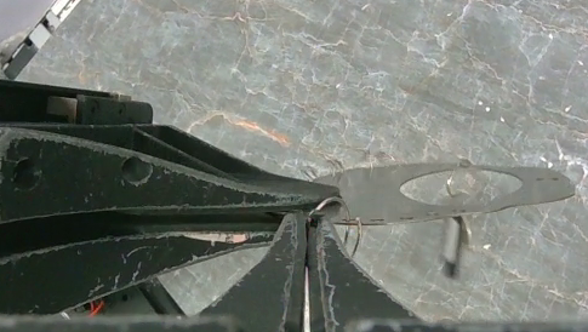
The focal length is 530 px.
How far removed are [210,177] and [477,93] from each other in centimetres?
29.0

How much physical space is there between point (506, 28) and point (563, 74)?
0.184ft

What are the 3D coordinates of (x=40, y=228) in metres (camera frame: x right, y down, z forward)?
(-0.067, 0.017, 0.141)

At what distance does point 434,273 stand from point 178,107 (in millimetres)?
271

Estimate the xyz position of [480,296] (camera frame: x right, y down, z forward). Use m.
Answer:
(0.134, 0.094, 0.370)

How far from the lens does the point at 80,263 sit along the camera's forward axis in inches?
5.69

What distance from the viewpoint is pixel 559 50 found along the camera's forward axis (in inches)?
15.09

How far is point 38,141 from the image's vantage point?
12.8 cm

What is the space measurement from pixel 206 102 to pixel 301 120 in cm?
9.5

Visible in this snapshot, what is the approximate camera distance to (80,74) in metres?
0.54

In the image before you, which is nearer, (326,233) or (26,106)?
(326,233)

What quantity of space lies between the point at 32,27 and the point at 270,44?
1.028ft

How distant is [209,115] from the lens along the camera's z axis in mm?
478

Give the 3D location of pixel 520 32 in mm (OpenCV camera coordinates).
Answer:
(175, -103, 395)

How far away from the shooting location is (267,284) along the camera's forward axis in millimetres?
92

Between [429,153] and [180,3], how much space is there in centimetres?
28.4

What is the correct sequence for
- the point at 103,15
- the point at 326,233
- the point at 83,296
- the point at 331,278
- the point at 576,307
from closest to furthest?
the point at 331,278
the point at 326,233
the point at 83,296
the point at 576,307
the point at 103,15

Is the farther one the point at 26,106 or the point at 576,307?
the point at 576,307

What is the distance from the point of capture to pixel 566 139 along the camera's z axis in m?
0.37

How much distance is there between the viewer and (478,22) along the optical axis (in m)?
0.41

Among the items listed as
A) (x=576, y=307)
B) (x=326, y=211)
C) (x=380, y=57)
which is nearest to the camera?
(x=326, y=211)

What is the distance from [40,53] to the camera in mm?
563

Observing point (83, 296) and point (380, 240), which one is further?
point (380, 240)
